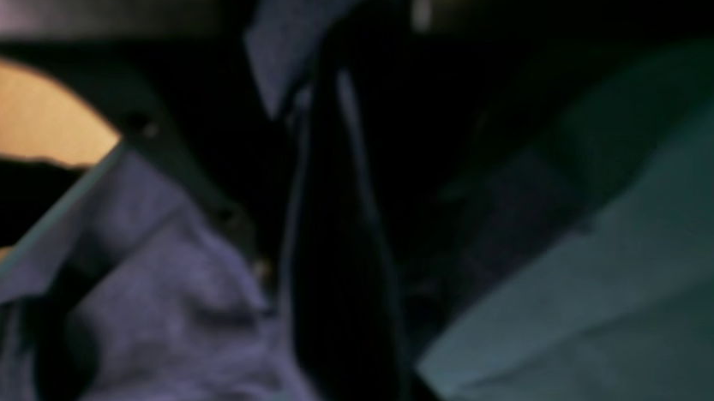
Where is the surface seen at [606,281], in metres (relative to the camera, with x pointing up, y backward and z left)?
(-0.027, -0.149, -0.079)

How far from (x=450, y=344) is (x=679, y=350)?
0.066m

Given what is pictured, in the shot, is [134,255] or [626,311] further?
[134,255]

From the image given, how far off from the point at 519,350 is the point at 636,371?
0.105 feet

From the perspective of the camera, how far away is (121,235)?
0.714 ft

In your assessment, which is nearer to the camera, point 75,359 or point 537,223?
point 537,223

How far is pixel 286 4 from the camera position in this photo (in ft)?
0.544

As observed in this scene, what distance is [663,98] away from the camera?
5.80 inches

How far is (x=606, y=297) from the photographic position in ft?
0.489

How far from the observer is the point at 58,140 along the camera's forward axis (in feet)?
4.222

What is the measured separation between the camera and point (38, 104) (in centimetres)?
131.8

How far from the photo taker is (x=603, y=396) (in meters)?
0.148

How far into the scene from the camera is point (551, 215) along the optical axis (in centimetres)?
15.3

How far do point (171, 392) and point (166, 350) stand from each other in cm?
1.7

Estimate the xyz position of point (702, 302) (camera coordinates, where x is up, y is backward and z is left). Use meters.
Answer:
(-0.031, -0.141, -0.101)

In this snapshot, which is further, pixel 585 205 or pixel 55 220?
pixel 55 220

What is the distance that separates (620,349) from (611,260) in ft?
0.092

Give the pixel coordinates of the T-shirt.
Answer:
(165,332)
